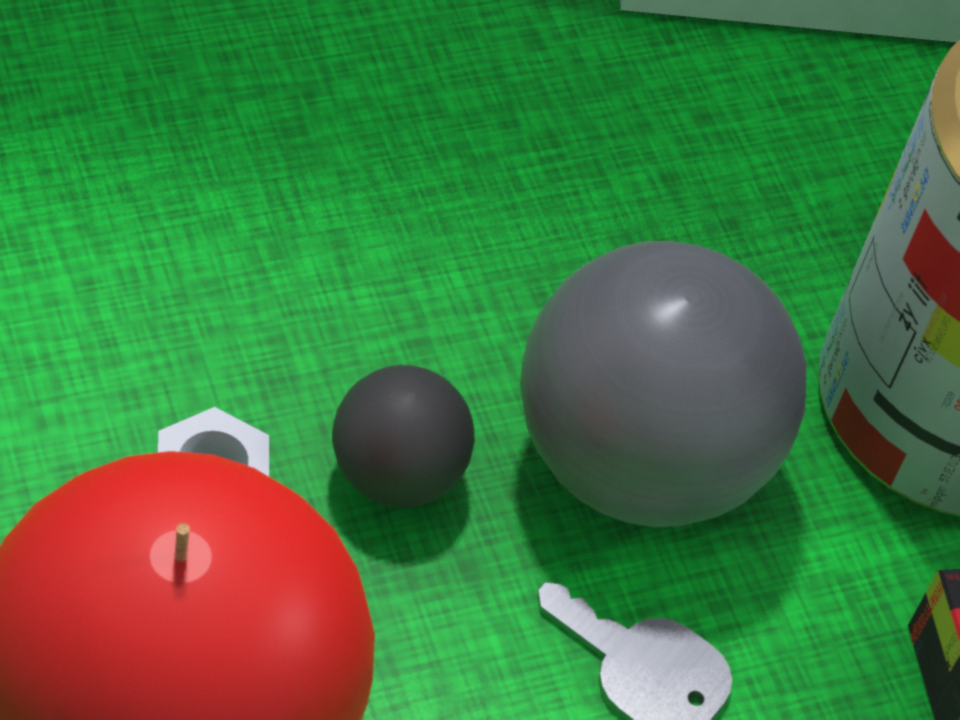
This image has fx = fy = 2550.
viewer distance to the key @ (645, 662) (cm) = 58
sensor-to-ball @ (663, 383) distance (cm) = 56
farther one between the surface at (714, 240) and the surface at (718, 409) = surface at (714, 240)
